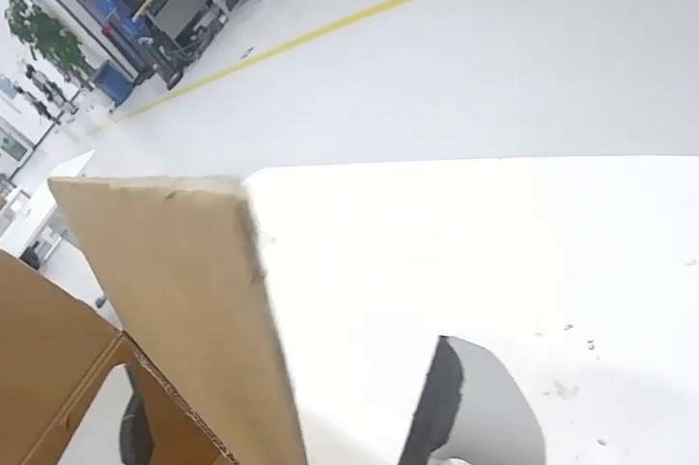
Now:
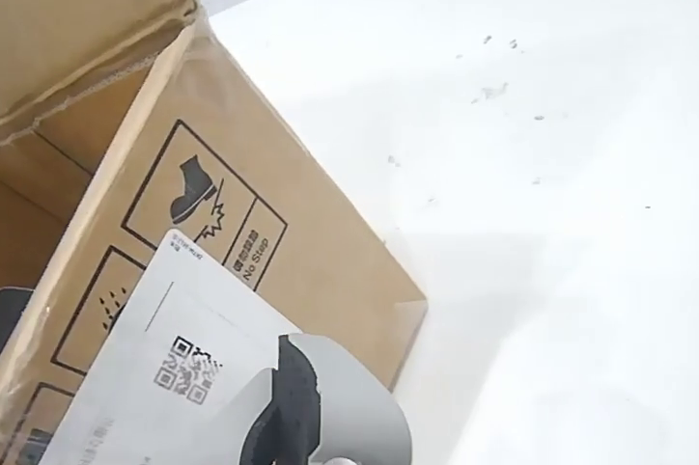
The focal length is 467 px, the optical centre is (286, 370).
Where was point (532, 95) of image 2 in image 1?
[598, 414]
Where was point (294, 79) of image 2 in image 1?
[387, 282]
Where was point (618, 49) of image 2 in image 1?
[685, 397]
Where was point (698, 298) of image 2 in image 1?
out of view
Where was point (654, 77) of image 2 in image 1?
out of view
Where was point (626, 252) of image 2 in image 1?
out of view
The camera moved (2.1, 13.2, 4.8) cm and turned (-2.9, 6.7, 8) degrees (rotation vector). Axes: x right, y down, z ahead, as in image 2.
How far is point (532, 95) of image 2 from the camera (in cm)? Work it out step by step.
Same point in image 1: (598, 414)
Lens distortion: too large to triangulate
Depth by eye ≈ 23.4 cm
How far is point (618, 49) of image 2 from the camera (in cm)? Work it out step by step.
Same point in image 1: (685, 397)
Lens distortion: too large to triangulate
Depth by eye ≈ 21.4 cm
